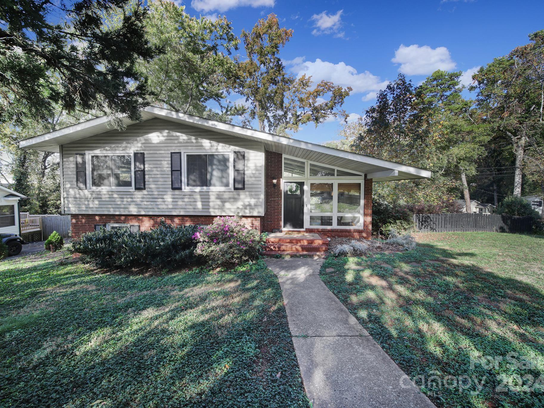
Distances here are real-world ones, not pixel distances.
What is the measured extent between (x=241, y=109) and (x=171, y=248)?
53.8 ft

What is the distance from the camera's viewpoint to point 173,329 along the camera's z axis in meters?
3.00

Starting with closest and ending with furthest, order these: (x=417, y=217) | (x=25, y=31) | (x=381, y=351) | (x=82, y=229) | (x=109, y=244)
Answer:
1. (x=381, y=351)
2. (x=25, y=31)
3. (x=109, y=244)
4. (x=82, y=229)
5. (x=417, y=217)

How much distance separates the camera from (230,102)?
19.2 meters

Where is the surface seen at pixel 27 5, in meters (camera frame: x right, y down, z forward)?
(-3.29, -2.67, 2.96)

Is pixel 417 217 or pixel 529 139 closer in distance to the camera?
pixel 417 217

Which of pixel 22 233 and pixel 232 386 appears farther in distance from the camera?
pixel 22 233

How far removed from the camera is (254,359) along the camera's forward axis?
8.09ft

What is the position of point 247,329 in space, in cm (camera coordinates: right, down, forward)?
(-33, 164, 303)

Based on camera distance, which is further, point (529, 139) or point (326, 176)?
point (529, 139)

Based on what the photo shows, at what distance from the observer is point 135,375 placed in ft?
7.21

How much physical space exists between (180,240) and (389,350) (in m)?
4.86

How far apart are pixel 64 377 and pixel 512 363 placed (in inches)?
178

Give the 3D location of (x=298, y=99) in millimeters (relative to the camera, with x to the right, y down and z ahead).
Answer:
(2097, -8511, 18843)

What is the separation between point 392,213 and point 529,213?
9.40m

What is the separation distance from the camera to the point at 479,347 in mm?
2720

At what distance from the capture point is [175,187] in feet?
24.2

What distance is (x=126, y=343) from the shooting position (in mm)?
2719

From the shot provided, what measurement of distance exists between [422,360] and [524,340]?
1.46 meters

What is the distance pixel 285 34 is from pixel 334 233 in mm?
16047

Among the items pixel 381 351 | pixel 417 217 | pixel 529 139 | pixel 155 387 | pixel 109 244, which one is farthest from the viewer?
pixel 529 139

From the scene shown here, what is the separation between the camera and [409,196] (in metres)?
14.1

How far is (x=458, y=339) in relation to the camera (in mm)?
2867
